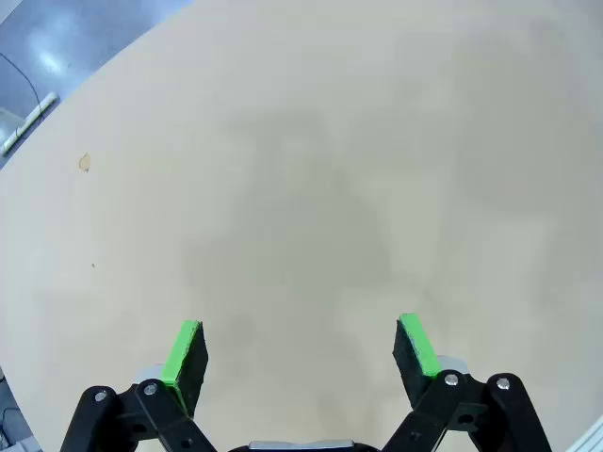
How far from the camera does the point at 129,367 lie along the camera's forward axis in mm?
261

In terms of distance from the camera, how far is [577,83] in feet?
0.80

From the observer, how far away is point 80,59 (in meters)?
1.39

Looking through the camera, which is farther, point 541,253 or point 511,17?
point 511,17

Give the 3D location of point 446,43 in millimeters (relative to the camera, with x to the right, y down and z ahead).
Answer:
(135, -175, 264)

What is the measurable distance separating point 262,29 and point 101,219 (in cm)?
23.5

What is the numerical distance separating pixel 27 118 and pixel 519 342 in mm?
2068

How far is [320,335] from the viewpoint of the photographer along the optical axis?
0.25 meters

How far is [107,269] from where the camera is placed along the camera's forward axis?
0.898 ft

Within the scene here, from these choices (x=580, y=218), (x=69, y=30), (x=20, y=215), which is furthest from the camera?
(x=69, y=30)

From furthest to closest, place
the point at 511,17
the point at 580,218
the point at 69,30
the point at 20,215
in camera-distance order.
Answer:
the point at 69,30 > the point at 20,215 > the point at 511,17 > the point at 580,218

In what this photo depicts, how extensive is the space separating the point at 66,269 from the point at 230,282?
0.18 metres

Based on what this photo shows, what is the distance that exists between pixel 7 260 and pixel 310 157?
364 mm

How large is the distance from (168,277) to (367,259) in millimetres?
161

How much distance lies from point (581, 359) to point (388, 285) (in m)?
0.20

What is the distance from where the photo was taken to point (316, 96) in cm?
27.1

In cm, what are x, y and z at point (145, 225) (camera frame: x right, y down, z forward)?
(-13.3, -0.6, 27.4)

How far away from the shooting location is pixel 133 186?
28.0 cm

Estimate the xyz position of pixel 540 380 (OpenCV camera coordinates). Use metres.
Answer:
(0.204, 0.126, 0.220)

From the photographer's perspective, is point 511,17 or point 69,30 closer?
point 511,17

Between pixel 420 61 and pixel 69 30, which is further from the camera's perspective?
pixel 69 30

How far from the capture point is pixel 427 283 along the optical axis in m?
0.24

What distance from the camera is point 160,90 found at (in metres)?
0.29
